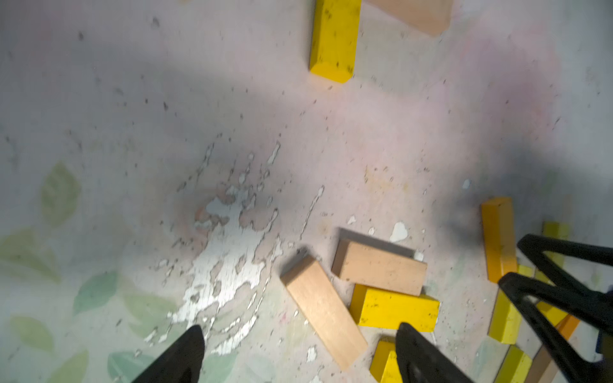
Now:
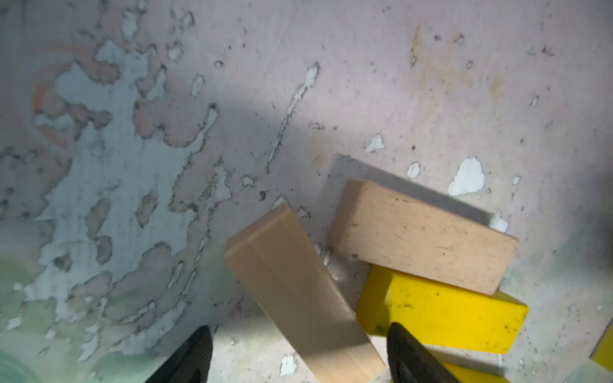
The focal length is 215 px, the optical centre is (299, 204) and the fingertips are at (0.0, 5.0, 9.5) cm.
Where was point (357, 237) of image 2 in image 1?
[348, 269]
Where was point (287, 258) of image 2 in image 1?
[315, 284]
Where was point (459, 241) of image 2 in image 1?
[397, 267]
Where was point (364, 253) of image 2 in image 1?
[352, 277]
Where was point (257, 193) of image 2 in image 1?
[295, 250]
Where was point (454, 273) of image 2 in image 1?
[397, 285]
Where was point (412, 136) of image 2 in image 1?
[369, 214]
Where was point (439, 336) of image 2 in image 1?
[394, 323]
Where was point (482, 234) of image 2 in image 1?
[408, 262]
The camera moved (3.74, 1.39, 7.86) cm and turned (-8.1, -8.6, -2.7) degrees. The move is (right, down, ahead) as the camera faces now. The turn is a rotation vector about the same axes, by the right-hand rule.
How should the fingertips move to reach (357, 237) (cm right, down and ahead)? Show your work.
Same point in image 1: (348, 269)
Lens distortion: small
With the camera's turn undone = (348, 269) rotated by (8.1, 8.6, 2.7) degrees = (379, 242)
Parallax in x = 379 − 357 = 22 px
Pixels from centre = 379 − 299 = 80 px
Depth = (focal length × move right − pixels from centre × move ahead) / parallax = (215 × 3.74 − 80 × 7.86) / 22 = (804.1 − 628.8) / 22 = 175.3 / 22 = 8.0 cm
Right of the camera = (x − centre x) × depth / focal length = (357 − 299) × 8.0 / 215 = 2.2 cm
Down from the camera = (y − centre y) × depth / focal length = (237 − 204) × 8.0 / 215 = 1.2 cm
Offset = (right, down, depth) − fingertips = (2.2, 1.2, 8.0) − (0.0, 5.0, 9.5) = (2.2, -3.8, -1.5) cm
If I closed now, would that point be between the fingertips? no
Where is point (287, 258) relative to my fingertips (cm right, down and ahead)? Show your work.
Same point in image 1: (315, 284)
Lens distortion: small
With the camera's turn undone = (315, 284) rotated by (8.1, 8.6, 2.7) degrees = (344, 254)
Parallax in x = 344 − 287 = 57 px
Pixels from centre = 344 − 299 = 45 px
Depth = (focal length × move right − pixels from centre × move ahead) / parallax = (215 × 3.74 − 45 × 7.86) / 57 = (804.1 − 353.7) / 57 = 450.4 / 57 = 7.9 cm
Right of the camera ≈ -0.5 cm
Down from the camera ≈ 1.8 cm
Offset = (right, down, depth) − fingertips = (-0.5, 1.8, 7.9) − (0.0, 5.0, 9.5) = (-0.5, -3.2, -1.6) cm
If I closed now, would that point be between the fingertips? no
